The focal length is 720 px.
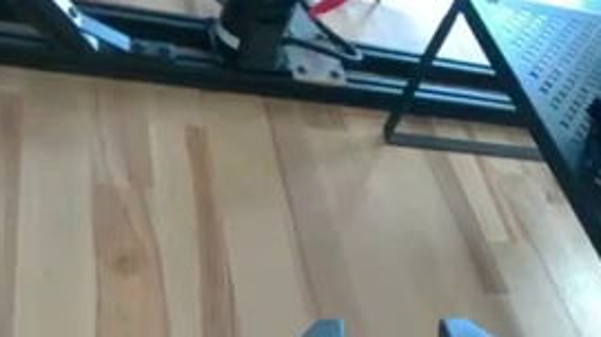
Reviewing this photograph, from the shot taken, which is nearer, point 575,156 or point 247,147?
point 575,156

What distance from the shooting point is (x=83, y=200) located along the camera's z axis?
48.3cm

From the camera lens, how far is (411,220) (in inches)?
22.42

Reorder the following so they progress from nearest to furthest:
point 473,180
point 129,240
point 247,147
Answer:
point 129,240 → point 247,147 → point 473,180

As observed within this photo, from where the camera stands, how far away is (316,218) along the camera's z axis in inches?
21.20

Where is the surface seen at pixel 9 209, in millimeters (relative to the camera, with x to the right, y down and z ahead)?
(-180, 26, 459)

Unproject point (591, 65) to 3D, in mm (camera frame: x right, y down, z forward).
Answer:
(208, -73, 512)

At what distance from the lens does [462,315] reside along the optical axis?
1.677 ft

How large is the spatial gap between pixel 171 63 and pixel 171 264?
0.605ft

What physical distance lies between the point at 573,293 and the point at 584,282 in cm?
2.2

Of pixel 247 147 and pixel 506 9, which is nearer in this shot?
pixel 506 9

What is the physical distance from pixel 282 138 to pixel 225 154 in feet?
0.19

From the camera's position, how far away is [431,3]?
2.694ft

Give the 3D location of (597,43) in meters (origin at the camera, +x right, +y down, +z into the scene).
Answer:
(0.225, -0.094, 0.543)

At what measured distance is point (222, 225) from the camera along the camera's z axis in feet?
1.65

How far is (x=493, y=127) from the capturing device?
70.0 cm

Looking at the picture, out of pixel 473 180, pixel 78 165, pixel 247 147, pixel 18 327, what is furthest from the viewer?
pixel 473 180

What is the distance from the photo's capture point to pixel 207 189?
0.52 meters

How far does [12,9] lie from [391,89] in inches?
12.41

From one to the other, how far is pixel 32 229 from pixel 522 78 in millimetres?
324

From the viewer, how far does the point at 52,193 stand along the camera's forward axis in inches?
18.85

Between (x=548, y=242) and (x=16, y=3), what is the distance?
17.77 inches

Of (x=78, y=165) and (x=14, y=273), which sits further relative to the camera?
(x=78, y=165)
